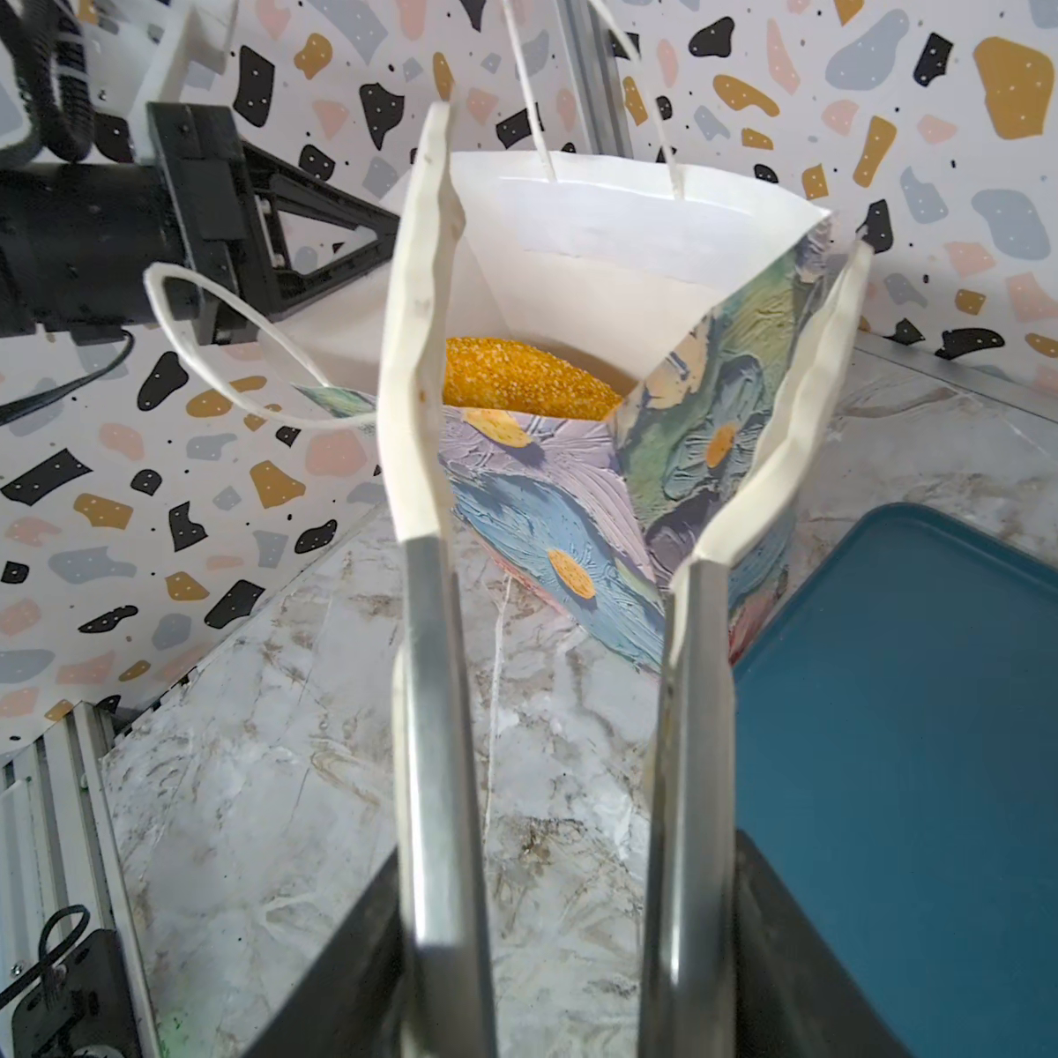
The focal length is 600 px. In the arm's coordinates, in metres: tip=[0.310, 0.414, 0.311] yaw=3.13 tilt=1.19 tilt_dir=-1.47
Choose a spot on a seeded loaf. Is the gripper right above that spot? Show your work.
Seeded loaf: at (519, 376)
Spot straight below the gripper: (567, 862)
Offset right in the image ≈ -0.049 m
Offset up in the image ≈ 0.241 m
Image right, in the arm's axes = (cos(yaw), sin(yaw)) = (cos(3.13), sin(3.13)) = (-1.000, 0.012)
Image up, in the arm's axes = (-sin(yaw), cos(yaw)) = (-0.012, -1.000)
Move = offset right × image right + offset up × image up = -0.049 × (-1.000, 0.012) + 0.241 × (-0.012, -1.000) = (0.046, -0.242) m
Target = tip + move = (0.310, 0.414) + (0.046, -0.242) = (0.356, 0.172) m
Length of the move = √(0.046² + (-0.242)²) = 0.246 m
Lined up (within 0.02 m)? 0.246 ≥ 0.02, so no
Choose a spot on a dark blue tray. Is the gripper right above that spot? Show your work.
Dark blue tray: at (1024, 778)
Spot straight below the gripper: (567, 862)
Offset right in the image ≈ 0.173 m
Offset up in the image ≈ 0.083 m
Image right, in the arm's axes = (cos(yaw), sin(yaw)) = (cos(3.13), sin(3.13)) = (-1.000, 0.012)
Image up, in the arm's axes = (-sin(yaw), cos(yaw)) = (-0.012, -1.000)
Move = offset right × image right + offset up × image up = 0.173 × (-1.000, 0.012) + 0.083 × (-0.012, -1.000) = (-0.174, -0.081) m
Target = tip + move = (0.310, 0.414) + (-0.174, -0.081) = (0.136, 0.333) m
Length of the move = √((-0.174)² + (-0.081)²) = 0.192 m
Lined up (within 0.02 m)? 0.192 ≥ 0.02, so no
